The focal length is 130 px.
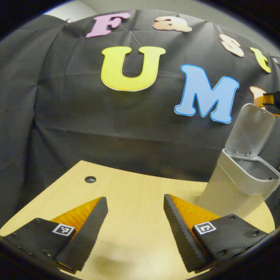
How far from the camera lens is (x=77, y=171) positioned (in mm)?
588

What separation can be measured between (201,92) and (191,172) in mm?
514

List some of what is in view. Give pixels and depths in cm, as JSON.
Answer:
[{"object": "grey garbage bin", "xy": [229, 184], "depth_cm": 26.0}]

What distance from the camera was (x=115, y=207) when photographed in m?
0.395

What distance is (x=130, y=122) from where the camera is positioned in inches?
25.38

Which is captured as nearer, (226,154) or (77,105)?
(226,154)

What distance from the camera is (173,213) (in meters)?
0.097

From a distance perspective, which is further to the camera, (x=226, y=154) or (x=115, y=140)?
(x=115, y=140)

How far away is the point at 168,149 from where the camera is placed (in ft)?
2.158

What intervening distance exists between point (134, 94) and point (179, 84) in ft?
0.821

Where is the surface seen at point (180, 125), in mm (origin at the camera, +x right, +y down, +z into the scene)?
(213, -88, 625)

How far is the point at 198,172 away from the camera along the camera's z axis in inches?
26.18

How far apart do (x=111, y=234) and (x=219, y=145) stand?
72.0 centimetres

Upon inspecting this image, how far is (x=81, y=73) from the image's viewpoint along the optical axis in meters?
0.573

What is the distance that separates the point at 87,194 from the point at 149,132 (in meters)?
0.453

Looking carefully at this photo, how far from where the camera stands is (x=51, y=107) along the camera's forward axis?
2.089ft

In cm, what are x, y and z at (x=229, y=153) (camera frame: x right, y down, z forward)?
(31.7, 4.9, 35.5)

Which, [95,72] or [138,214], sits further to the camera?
[95,72]
